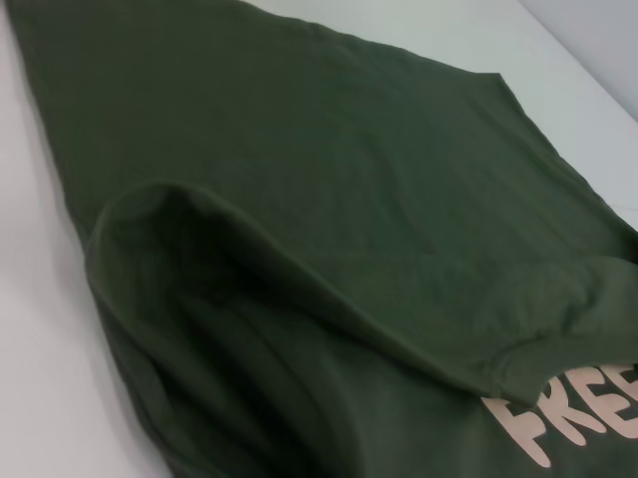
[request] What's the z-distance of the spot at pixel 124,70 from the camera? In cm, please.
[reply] 34.4 cm
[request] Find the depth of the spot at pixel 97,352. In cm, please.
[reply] 21.9 cm
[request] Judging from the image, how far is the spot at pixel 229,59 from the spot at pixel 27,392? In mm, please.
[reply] 279 mm
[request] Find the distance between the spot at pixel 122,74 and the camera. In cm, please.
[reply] 34.1 cm
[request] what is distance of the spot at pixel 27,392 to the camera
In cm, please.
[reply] 19.7 cm
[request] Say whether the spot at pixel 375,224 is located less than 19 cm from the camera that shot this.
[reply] Nope
